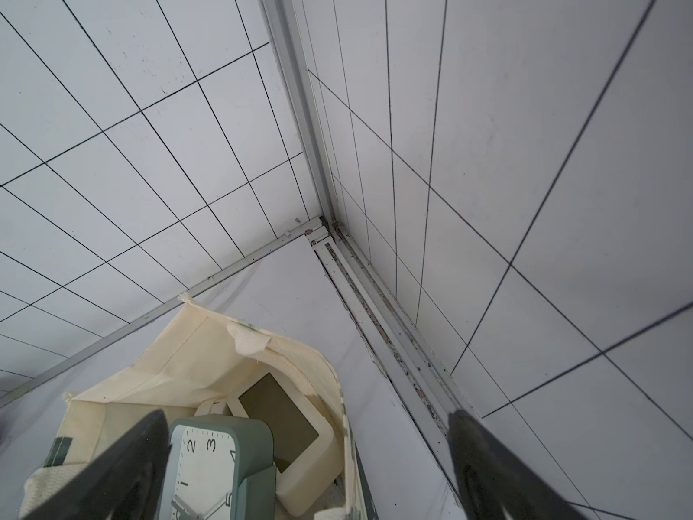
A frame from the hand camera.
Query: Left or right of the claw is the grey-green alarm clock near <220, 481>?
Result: left
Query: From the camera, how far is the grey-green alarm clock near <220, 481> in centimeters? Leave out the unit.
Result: 24
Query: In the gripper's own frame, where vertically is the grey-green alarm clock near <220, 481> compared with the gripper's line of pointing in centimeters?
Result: 17 down
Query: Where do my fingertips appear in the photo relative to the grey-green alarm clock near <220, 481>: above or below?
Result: above
